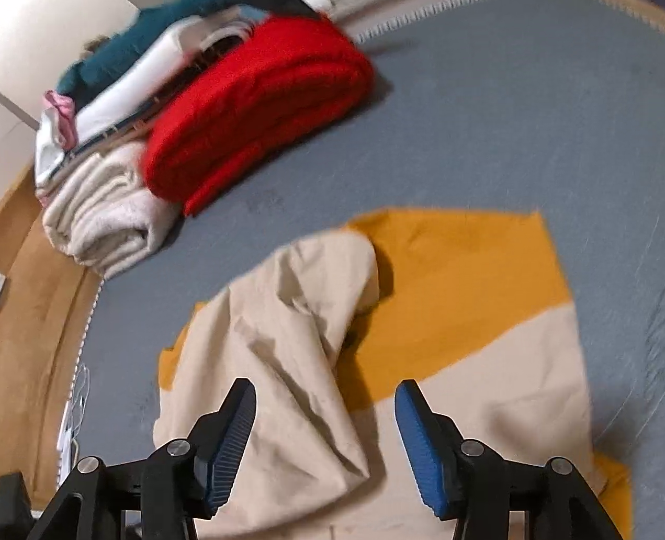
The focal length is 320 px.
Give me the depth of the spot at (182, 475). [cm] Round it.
The distance from the camera to the spot at (182, 475) is 6 cm.
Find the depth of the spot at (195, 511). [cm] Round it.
From where the picture was taken, the spot at (195, 511) is about 6 cm away.
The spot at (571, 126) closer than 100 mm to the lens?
No
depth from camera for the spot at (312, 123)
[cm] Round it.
The spot at (312, 123) is at a depth of 60 cm.
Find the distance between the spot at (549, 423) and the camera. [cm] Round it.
The range from the camera to the spot at (549, 423) is 17 cm.
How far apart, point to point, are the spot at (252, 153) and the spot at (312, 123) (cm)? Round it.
A straight line from the spot at (252, 153) to the spot at (312, 123) would be 15 cm long.
